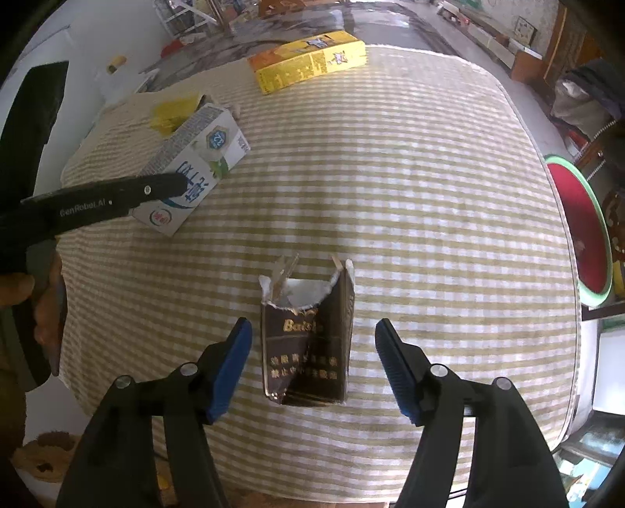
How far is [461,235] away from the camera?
0.144 meters

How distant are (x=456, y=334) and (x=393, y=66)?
0.295m

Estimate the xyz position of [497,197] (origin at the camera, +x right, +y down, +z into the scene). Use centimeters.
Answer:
(14.7, -5.2, 14.5)

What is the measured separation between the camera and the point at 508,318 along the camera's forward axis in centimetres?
12.1

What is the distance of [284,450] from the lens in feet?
0.413

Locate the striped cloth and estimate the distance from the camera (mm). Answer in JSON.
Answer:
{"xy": [429, 234], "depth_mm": 149}

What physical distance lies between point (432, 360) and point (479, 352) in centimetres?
3.5

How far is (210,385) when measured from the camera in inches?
2.62

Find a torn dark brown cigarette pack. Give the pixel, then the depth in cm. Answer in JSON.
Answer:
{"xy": [306, 351], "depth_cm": 10.9}

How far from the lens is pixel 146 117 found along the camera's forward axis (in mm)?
271

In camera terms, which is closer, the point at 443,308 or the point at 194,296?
the point at 443,308

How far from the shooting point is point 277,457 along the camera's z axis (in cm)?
12.5

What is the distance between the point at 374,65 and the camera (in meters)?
0.211

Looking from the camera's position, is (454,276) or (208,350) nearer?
(208,350)

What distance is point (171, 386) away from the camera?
0.063 metres

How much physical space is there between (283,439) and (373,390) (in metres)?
0.070

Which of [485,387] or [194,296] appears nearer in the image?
[485,387]

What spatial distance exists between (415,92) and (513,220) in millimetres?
163

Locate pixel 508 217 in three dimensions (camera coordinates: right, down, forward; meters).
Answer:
(0.153, -0.036, 0.139)
